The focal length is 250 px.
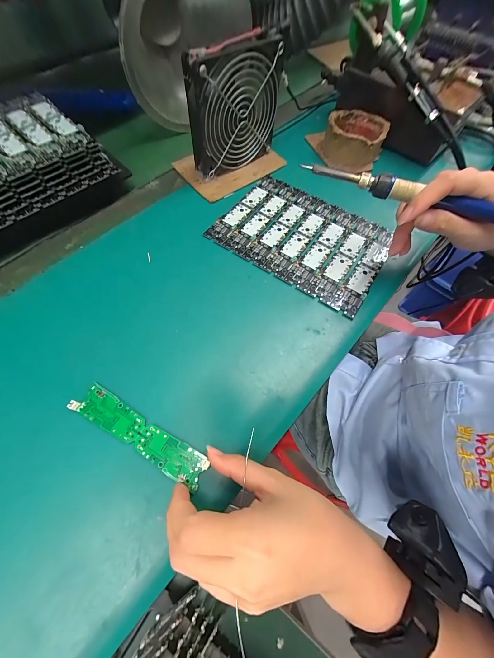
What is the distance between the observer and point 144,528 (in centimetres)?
18.3

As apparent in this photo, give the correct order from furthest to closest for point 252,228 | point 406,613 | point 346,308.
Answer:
1. point 252,228
2. point 346,308
3. point 406,613

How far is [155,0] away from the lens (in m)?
0.307

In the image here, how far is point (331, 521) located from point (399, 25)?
22.36 inches

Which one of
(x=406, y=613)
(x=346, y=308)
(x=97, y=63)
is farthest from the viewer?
(x=97, y=63)

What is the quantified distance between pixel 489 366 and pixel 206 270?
0.907 feet

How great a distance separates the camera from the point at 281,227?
314 mm

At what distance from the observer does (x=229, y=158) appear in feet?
1.109

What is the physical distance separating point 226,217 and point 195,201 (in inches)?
2.03

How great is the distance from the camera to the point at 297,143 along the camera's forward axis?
1.318 ft

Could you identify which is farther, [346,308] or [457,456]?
[346,308]

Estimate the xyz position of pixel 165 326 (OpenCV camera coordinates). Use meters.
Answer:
(-0.093, -0.003, 0.282)

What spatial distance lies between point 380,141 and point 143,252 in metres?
0.366

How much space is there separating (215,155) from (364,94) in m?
0.263

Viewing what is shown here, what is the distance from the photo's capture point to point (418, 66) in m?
0.360

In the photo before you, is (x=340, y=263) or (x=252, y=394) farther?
(x=340, y=263)

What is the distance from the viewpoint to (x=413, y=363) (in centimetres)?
25.8

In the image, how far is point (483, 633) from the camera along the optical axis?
0.587 feet

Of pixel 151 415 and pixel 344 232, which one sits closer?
pixel 151 415

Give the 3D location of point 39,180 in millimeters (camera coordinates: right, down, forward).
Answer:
(-223, -159, 265)

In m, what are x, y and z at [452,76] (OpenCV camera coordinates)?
(0.282, -0.348, 0.340)

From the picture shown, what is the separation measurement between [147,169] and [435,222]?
1.188 ft

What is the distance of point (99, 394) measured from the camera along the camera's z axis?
219 millimetres
